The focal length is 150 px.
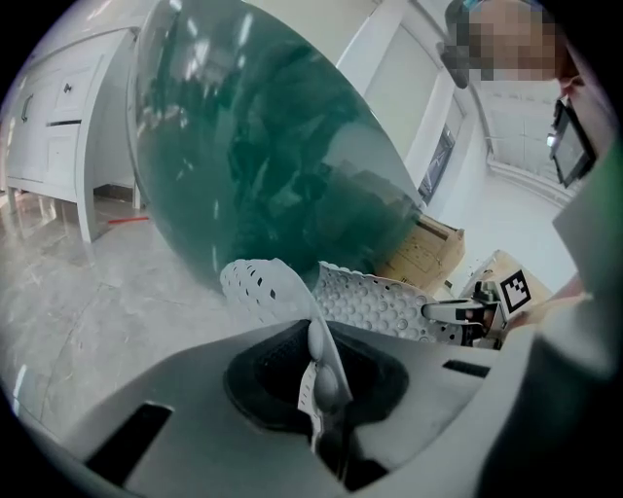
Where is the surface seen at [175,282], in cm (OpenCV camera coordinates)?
(-41.2, 10.1, 35.0)

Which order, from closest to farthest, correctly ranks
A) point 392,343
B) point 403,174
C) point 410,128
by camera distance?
1. point 392,343
2. point 403,174
3. point 410,128

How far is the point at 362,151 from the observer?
0.257 m

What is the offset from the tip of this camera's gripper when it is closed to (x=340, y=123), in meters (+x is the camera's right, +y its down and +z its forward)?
(0.041, -0.271, 0.096)

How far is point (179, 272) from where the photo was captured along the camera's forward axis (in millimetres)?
386

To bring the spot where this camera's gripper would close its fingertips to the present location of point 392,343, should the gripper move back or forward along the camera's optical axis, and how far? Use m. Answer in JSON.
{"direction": "back", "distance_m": 0.045}

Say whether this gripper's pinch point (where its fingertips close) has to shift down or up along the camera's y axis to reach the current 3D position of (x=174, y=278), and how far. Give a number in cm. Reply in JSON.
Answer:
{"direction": "down", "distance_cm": 3.8}

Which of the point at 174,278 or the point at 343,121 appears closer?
the point at 343,121

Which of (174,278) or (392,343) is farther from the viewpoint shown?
(174,278)

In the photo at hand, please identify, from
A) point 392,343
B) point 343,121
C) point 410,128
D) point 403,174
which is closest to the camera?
point 392,343

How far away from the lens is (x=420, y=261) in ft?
2.247

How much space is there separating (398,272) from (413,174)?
1028mm

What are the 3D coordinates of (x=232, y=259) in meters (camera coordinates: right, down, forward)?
(-0.192, 0.024, 0.334)

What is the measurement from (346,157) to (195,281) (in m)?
0.535

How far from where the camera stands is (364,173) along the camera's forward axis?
0.972 feet

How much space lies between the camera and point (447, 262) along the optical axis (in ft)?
1.935

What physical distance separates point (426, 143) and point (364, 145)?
1505 millimetres

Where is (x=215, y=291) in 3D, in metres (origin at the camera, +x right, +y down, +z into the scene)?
(-0.297, 0.130, 0.403)

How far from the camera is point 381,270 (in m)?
0.874

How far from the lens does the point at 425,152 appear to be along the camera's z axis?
3.405ft

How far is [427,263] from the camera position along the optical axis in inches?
25.59

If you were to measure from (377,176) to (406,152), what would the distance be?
1.395m

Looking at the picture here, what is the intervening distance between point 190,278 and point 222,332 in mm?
218

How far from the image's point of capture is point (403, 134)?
1.055m

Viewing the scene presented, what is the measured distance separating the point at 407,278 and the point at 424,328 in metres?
0.624

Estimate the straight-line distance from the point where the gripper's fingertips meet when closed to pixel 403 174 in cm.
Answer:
43.1
